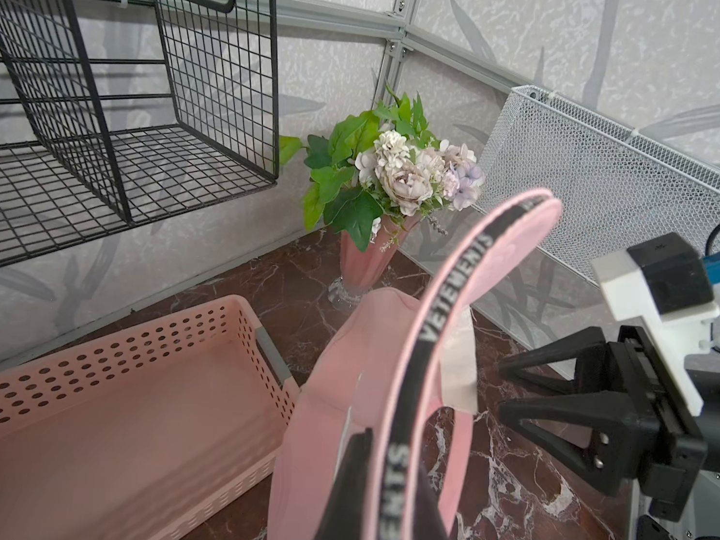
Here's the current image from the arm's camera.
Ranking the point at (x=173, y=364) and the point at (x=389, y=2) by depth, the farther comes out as the point at (x=389, y=2).
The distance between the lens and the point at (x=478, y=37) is 0.56 m.
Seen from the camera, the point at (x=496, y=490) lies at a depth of 0.44 m.
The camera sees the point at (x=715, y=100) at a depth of 0.40 m.
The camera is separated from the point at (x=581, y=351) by 0.23 m.
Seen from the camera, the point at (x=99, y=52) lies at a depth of 0.35 m.
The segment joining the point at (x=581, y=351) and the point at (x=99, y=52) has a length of 0.52 m.
